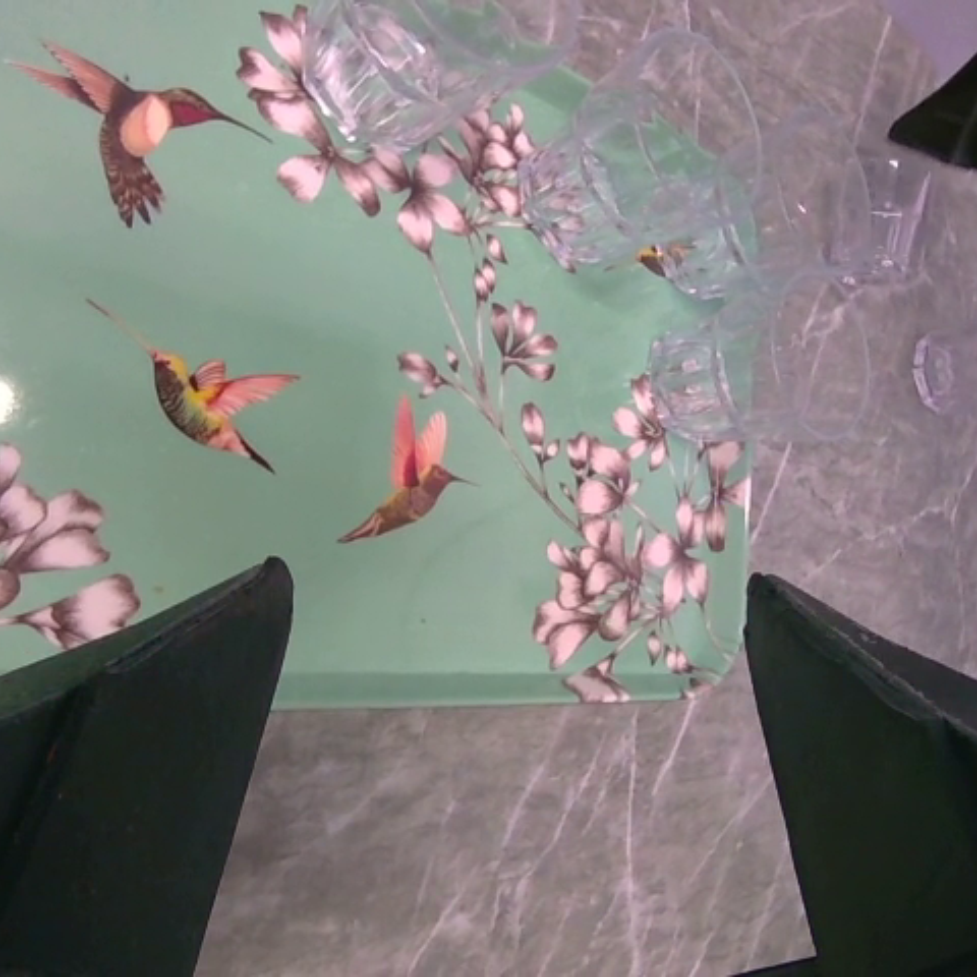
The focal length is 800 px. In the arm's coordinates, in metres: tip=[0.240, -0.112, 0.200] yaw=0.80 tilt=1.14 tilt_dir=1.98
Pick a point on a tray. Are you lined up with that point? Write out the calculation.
Tray: at (58, 509)
Where the gripper would land if it went straight down: (210, 583)
Gap right in the picture ~ -0.051 m
Gap up in the picture ~ 0.023 m
Picture right, in the arm's axes = (cos(yaw), sin(yaw)) = (cos(0.80), sin(0.80)) = (0.697, 0.717)
Picture up, in the arm's axes = (-sin(yaw), cos(yaw)) = (-0.717, 0.697)
Move = gap right * picture right + gap up * picture up = -0.051 * (0.697, 0.717) + 0.023 * (-0.717, 0.697) = (-0.052, -0.021) m
Target = tip + move = (0.240, -0.112) + (-0.052, -0.021) = (0.188, -0.133) m
Length of the move = sqrt((-0.052)**2 + (-0.021)**2) = 0.056 m
Lined up (within 0.02 m)? 0.056 >= 0.02, so no
